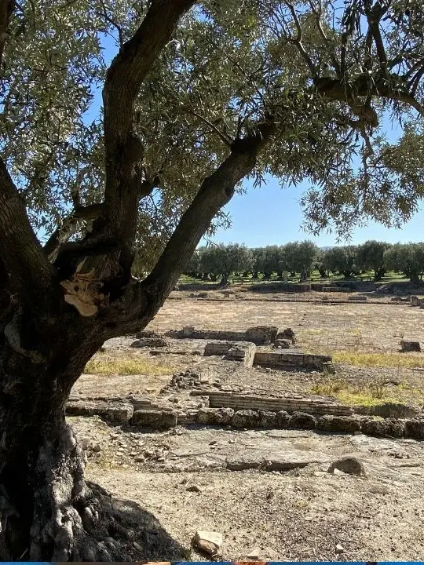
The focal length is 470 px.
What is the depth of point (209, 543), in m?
4.49
